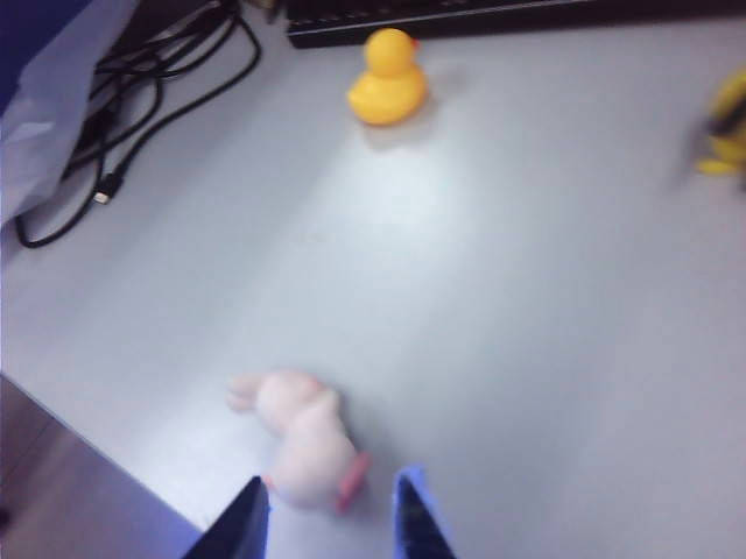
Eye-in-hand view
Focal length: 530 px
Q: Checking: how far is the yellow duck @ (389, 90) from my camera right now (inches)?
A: 12.2 in
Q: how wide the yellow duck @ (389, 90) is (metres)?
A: 0.037 m
